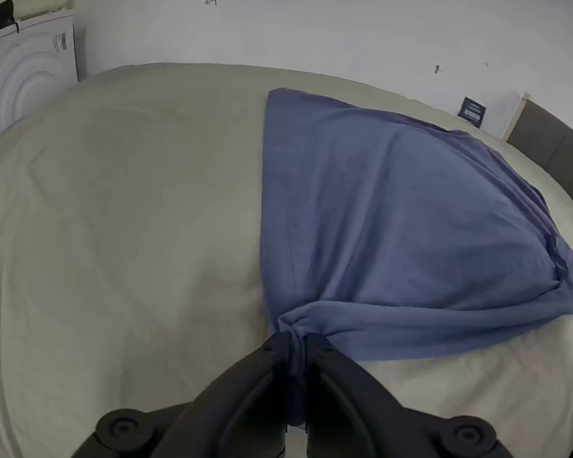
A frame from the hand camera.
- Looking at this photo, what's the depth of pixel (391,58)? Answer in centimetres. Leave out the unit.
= 75.0
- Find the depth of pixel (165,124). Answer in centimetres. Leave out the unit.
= 28.9
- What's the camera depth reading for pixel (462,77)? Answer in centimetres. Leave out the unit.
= 75.2
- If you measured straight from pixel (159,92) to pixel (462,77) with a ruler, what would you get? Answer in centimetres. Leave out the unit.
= 121.3
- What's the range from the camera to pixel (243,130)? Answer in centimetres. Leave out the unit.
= 29.8
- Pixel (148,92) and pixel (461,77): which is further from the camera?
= pixel (461,77)
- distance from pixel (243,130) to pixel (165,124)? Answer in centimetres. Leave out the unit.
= 11.5
